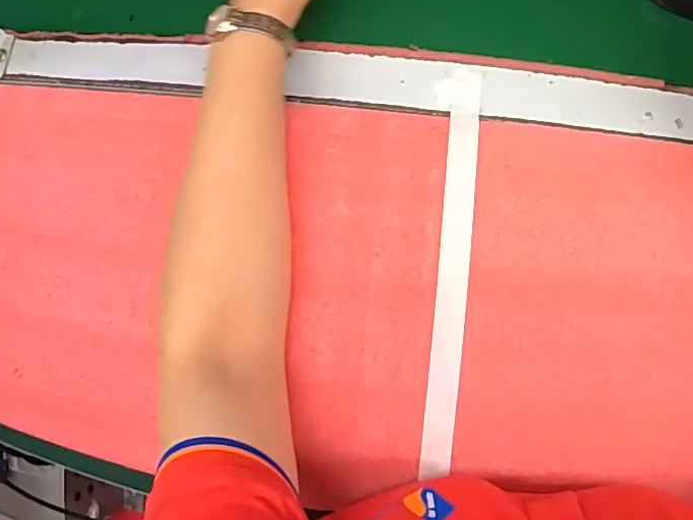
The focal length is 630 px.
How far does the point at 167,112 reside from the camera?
43.2 centimetres

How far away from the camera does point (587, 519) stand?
0.953 ft

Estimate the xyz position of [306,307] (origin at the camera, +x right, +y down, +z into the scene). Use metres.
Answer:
(-0.027, 0.031, 0.408)

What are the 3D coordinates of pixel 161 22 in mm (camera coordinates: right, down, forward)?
(-151, -179, 450)

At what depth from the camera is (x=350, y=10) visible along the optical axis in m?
0.447

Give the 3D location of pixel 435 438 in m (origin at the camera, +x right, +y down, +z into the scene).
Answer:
(0.054, 0.116, 0.390)

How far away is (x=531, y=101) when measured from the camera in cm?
39.9

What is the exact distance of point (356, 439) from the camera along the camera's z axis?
0.395 metres

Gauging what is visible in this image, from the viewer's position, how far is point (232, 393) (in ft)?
1.122

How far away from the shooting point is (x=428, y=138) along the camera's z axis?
39.9 cm

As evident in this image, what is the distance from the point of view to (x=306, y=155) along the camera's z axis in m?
0.410

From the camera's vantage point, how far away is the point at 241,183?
0.358m
